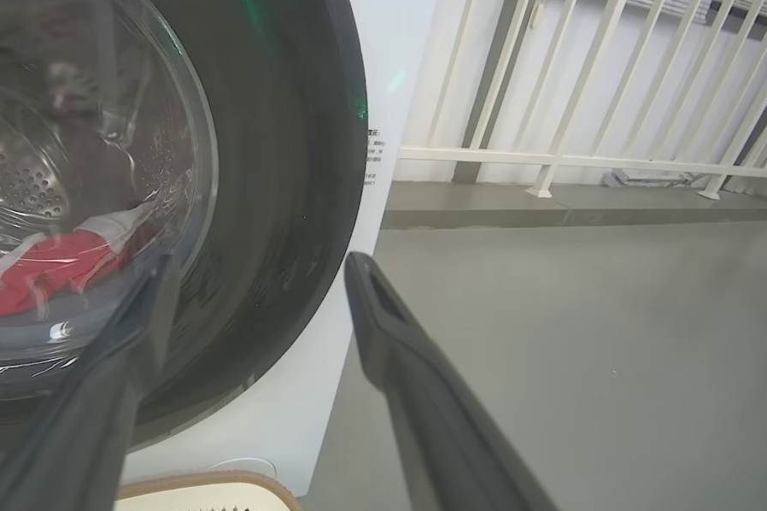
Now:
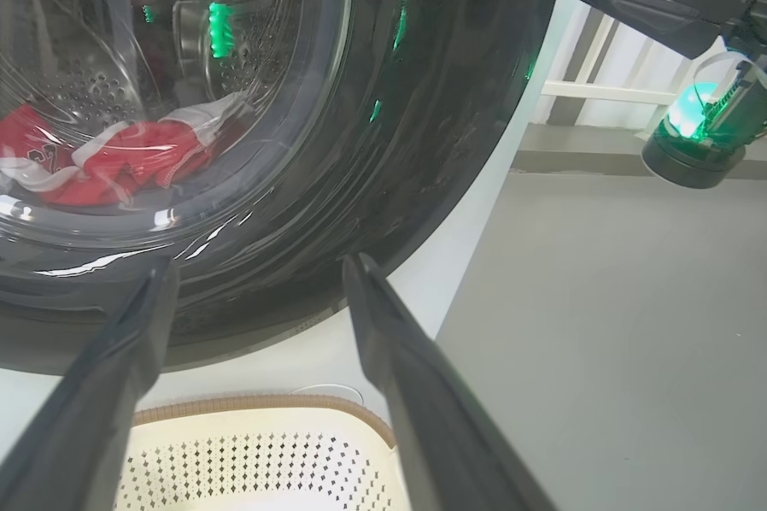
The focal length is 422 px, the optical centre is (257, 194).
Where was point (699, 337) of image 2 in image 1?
[581, 378]
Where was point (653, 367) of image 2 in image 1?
[541, 409]
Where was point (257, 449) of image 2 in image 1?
out of view
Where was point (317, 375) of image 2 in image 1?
[231, 450]
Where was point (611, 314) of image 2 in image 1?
[505, 360]
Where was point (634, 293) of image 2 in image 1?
[525, 339]
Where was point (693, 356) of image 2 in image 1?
[575, 397]
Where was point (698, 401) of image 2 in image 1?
[579, 439]
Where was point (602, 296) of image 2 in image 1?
[498, 343]
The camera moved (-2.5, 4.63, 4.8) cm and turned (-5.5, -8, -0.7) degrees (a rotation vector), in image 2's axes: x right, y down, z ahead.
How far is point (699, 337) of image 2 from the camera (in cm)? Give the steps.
In image 1: (581, 378)
Lens distortion: too large to triangulate
Depth by eye ≈ 63.9 cm
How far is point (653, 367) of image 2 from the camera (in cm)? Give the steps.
In image 1: (541, 409)
Lens distortion: too large to triangulate
Depth by eye ≈ 59.1 cm
